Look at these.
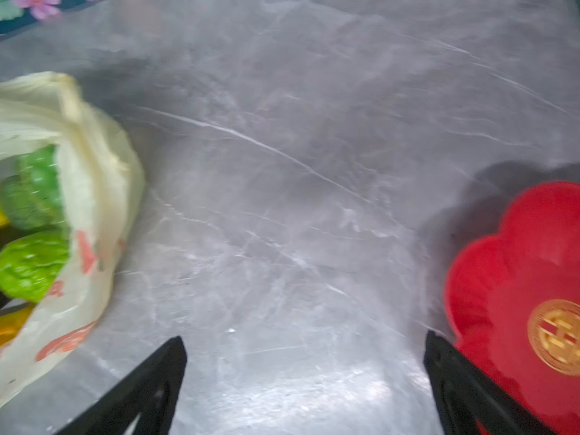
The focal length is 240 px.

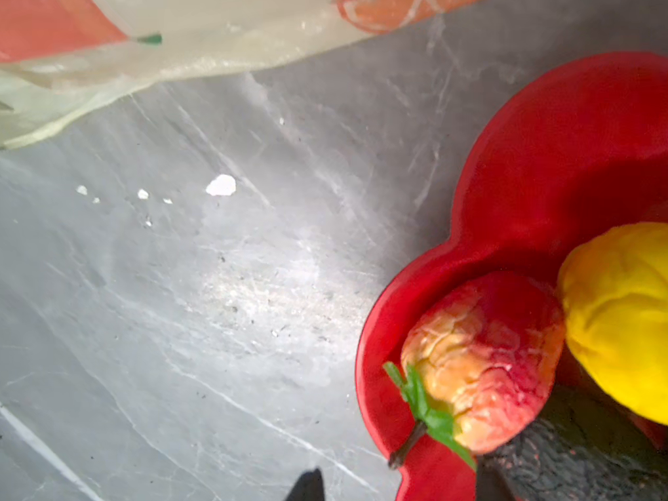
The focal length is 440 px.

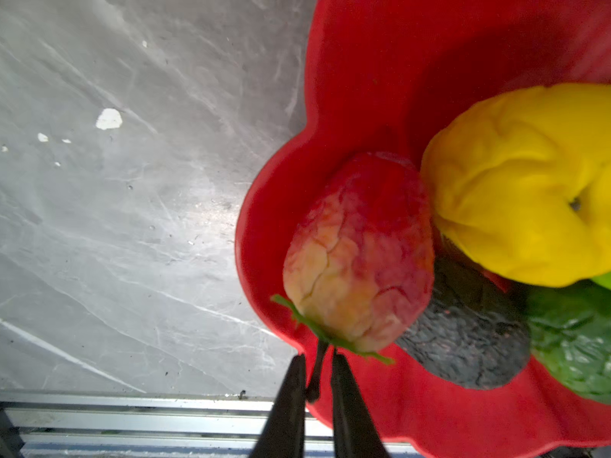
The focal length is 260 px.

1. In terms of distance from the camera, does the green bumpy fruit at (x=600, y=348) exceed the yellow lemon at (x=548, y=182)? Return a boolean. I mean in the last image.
true
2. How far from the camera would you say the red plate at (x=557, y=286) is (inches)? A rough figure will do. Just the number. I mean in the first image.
9
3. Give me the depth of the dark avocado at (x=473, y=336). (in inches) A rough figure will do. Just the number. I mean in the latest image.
4
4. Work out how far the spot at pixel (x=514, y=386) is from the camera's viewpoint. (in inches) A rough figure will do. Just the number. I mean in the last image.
6
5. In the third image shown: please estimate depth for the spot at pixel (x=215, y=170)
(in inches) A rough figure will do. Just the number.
5
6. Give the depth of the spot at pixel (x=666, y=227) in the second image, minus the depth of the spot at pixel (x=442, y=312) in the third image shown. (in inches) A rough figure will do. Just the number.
1
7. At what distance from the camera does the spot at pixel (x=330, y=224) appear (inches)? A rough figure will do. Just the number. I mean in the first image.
11
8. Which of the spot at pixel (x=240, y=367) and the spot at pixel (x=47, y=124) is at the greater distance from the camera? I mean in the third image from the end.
spot at pixel (x=240, y=367)
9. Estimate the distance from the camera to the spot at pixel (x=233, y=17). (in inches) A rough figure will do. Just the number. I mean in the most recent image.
4
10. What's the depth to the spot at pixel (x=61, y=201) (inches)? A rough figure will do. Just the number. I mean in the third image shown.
6
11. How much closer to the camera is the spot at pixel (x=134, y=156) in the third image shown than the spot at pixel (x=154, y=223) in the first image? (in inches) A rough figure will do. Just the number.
7
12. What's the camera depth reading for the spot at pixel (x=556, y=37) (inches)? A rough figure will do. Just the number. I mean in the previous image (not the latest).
6
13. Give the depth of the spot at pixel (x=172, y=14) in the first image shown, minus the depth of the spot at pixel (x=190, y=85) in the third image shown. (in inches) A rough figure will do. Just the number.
9
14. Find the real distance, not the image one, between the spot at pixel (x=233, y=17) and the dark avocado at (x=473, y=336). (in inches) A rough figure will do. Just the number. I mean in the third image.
6
